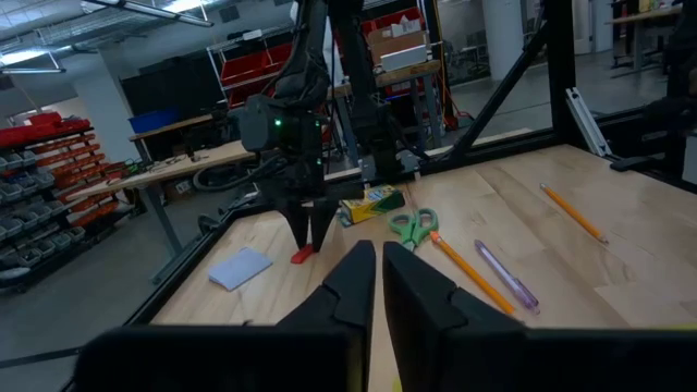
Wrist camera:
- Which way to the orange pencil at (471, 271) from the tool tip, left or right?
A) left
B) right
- B
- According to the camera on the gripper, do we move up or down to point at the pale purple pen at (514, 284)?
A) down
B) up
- A
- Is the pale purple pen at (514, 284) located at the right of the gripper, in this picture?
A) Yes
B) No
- A
